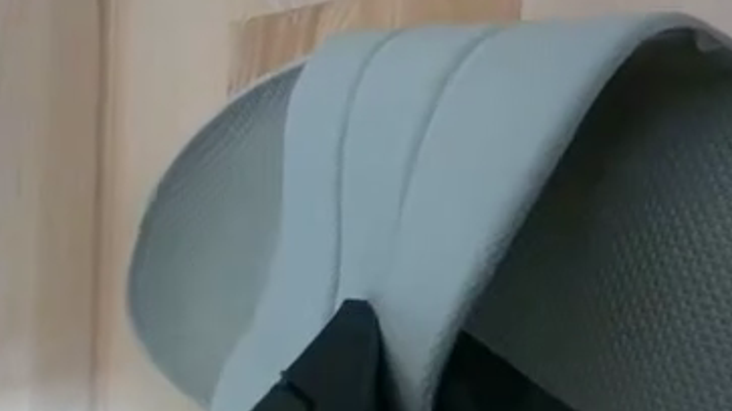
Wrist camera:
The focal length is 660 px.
<question>Along the viewing direction, how far away is the spot at pixel 85,291, in centimeters?</question>
<answer>22.0</answer>
<question>Is the spot at pixel 501,240 nearer to the camera than the spot at pixel 57,381, or the other way round?</question>
<answer>spot at pixel 501,240</answer>
<question>Would you say the spot at pixel 416,240 is behind the spot at pixel 571,301, depth-wise, from the camera's view?</question>
<answer>Nope.</answer>
